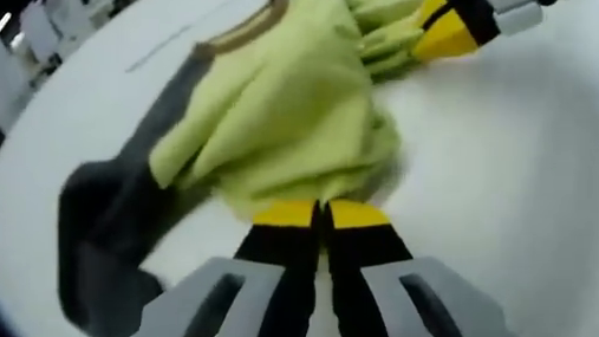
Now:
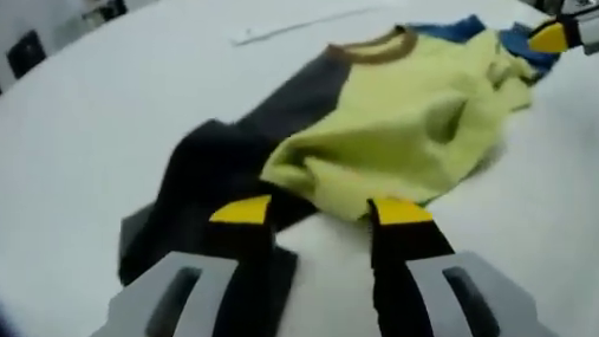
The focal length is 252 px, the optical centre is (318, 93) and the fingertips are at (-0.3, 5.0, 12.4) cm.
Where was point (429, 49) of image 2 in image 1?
[301, 8]
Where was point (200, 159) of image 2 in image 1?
[81, 203]
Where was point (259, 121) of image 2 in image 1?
[133, 147]
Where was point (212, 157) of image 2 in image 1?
[95, 198]
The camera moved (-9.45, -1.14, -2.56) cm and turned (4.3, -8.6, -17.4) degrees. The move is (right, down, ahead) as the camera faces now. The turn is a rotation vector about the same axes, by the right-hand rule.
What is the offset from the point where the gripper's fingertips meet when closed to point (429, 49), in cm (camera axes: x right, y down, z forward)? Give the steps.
Same point in image 1: (301, 8)
Lens distortion: too large to triangulate
Estimated depth ≈ 30.2 cm
Right of the camera ≈ 14.4 cm
Down from the camera ≈ -5.7 cm
From the fingertips = (right, down, depth) − fingertips = (14.4, -5.7, 30.2) − (-0.3, 5.0, 12.4) = (14.7, -10.7, 17.8) cm
Would closing now pinch that exact spot? no
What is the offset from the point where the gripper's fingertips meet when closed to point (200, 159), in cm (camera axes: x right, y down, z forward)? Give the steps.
Same point in image 1: (81, 203)
Lens distortion: too large to triangulate
Estimated depth ≈ 15.8 cm
Right of the camera ≈ -8.3 cm
Down from the camera ≈ 4.6 cm
From the fingertips = (right, down, depth) − fingertips = (-8.3, 4.6, 15.8) − (-0.3, 5.0, 12.4) = (-8.0, -0.4, 3.4) cm
Would closing now pinch that exact spot? no
